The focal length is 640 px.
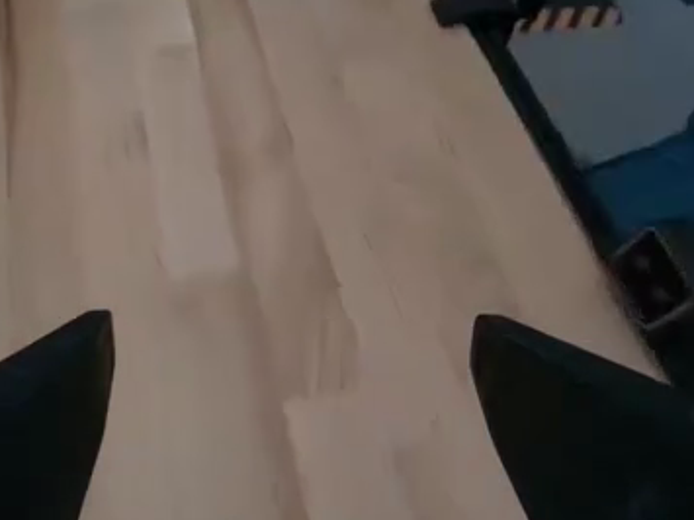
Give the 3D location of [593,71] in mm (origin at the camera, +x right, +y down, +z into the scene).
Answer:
(631, -492, 1733)

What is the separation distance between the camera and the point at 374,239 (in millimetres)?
381

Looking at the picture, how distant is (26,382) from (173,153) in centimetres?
34.5

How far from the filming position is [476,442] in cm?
33.0

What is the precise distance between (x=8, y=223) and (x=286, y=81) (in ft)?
0.680

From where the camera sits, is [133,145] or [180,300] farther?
[133,145]

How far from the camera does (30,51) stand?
0.429 m

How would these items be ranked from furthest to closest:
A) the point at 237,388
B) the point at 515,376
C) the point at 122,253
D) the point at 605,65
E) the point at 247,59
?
the point at 605,65 → the point at 247,59 → the point at 122,253 → the point at 237,388 → the point at 515,376

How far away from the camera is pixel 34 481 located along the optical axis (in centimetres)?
6.9

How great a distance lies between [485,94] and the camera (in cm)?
44.6

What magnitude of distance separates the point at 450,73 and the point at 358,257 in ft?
0.541

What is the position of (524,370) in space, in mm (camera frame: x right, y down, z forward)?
(25, 16, 98)

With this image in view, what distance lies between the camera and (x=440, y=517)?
0.311 m

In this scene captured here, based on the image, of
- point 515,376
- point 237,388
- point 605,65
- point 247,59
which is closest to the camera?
point 515,376

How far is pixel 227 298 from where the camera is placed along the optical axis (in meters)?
0.353

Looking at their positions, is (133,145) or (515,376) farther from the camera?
(133,145)

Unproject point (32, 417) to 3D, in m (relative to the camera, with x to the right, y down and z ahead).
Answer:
(-0.035, 0.018, 0.067)

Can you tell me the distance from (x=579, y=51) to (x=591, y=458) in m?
1.874

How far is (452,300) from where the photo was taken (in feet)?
1.205

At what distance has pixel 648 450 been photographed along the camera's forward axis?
0.076 meters

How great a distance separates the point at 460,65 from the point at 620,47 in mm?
1540

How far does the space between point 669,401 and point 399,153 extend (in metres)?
0.343
